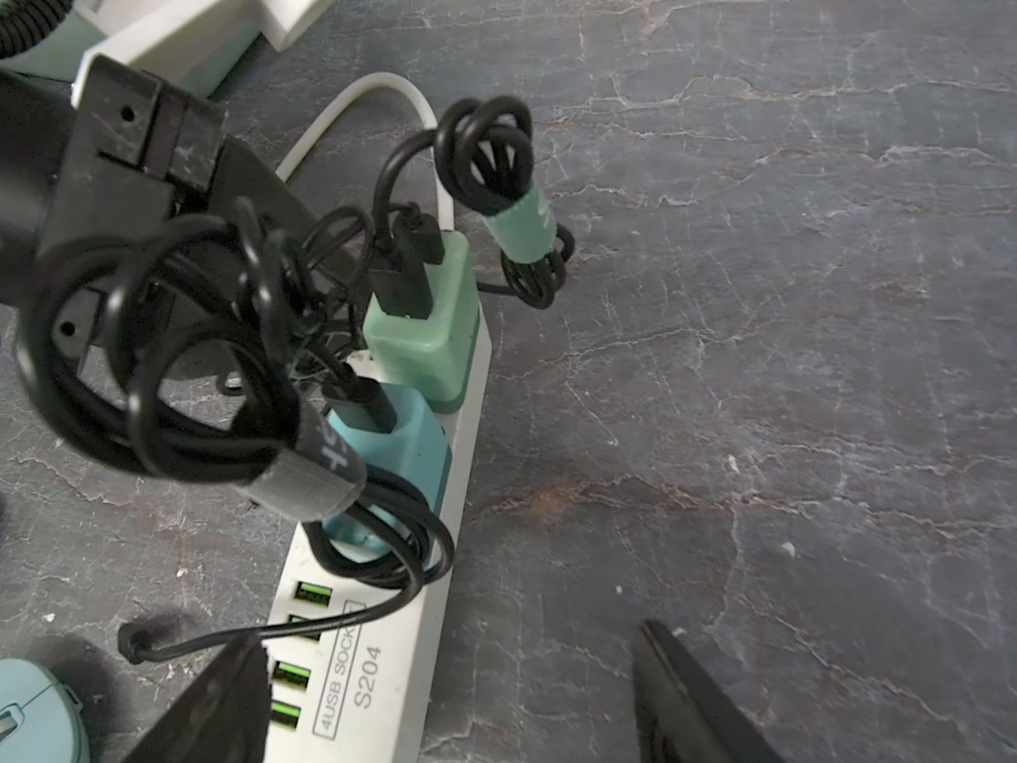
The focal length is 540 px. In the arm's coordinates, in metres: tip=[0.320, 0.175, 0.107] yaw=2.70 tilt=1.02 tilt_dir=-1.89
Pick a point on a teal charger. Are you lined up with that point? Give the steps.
Teal charger: at (410, 449)
Where the gripper would land if lowered straight down: (501, 699)
Error right in the image ≈ -0.014 m
Error up in the image ≈ 0.050 m
Image right, in the arm's axes = (cos(yaw), sin(yaw)) = (cos(2.70), sin(2.70)) = (-0.904, 0.427)
Image up, in the arm's axes = (-sin(yaw), cos(yaw)) = (-0.427, -0.904)
Move = error right * image right + error up * image up = -0.014 * (-0.904, 0.427) + 0.050 * (-0.427, -0.904) = (-0.009, -0.051) m
Target = tip + move = (0.320, 0.175) + (-0.009, -0.051) = (0.311, 0.124) m
Length of the move = sqrt((-0.009)^2 + (-0.051)^2) = 0.052 m
Lined up (within 0.02 m)? 0.052 >= 0.02, so no
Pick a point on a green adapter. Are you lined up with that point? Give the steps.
Green adapter: at (420, 349)
Where the gripper would land if lowered straight down: (501, 699)
Error right in the image ≈ -0.011 m
Error up in the image ≈ 0.077 m
Image right, in the arm's axes = (cos(yaw), sin(yaw)) = (cos(2.70), sin(2.70)) = (-0.904, 0.427)
Image up, in the arm's axes = (-sin(yaw), cos(yaw)) = (-0.427, -0.904)
Move = error right * image right + error up * image up = -0.011 * (-0.904, 0.427) + 0.077 * (-0.427, -0.904) = (-0.023, -0.074) m
Target = tip + move = (0.320, 0.175) + (-0.023, -0.074) = (0.297, 0.101) m
Length of the move = sqrt((-0.023)^2 + (-0.074)^2) = 0.077 m
Lined up (within 0.02 m)? 0.077 >= 0.02, so no
